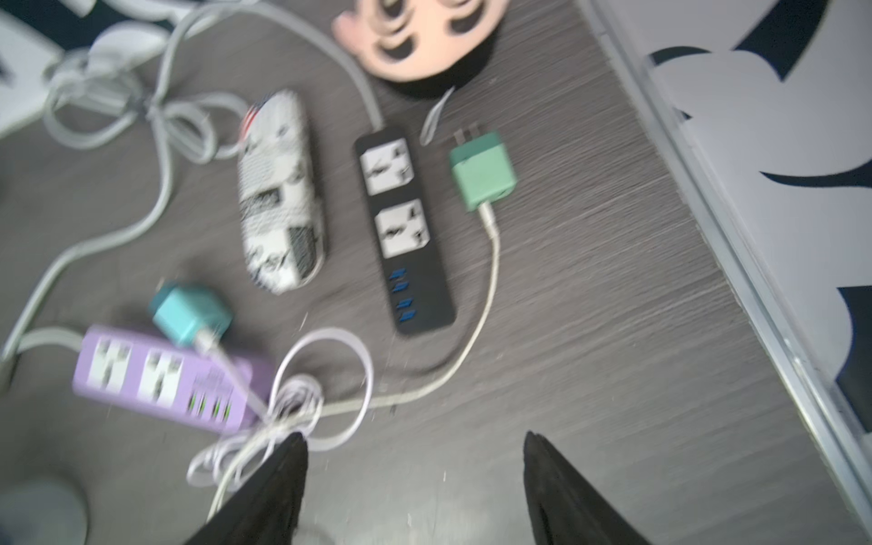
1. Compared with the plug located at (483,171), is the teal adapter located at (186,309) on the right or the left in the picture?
left
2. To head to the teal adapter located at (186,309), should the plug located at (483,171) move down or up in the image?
down
